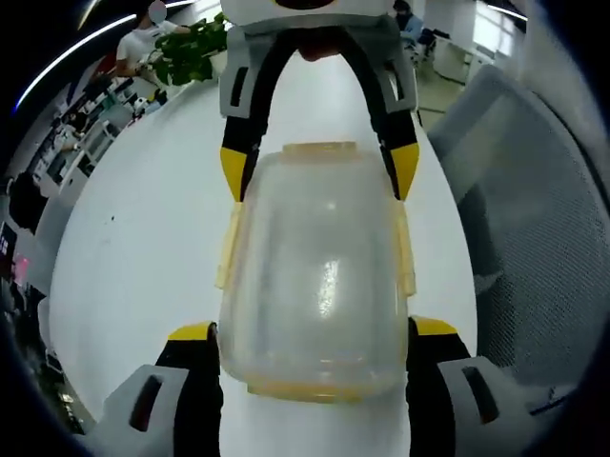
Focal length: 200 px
What depth does the camera see the spot at (174, 290) at in cm? Leave out the unit. Answer: 19.1
Tell me: the spot at (450, 223) or the spot at (263, 294), which is nearer the camera? Answer: spot at (263, 294)
How far off is the spot at (351, 245) from whoever took this picture in cm? Leave out the unit. Answer: 15.4
How far away from the viewer does the spot at (375, 188) sit in cm? Leave out the unit. Answer: 16.9
In this picture, how far from the camera is the spot at (324, 280) in cm? Leave out the unit. Answer: 14.6
How far is the spot at (141, 267) from me, looking through this camera in cm? Leave out the unit. Answer: 21.1
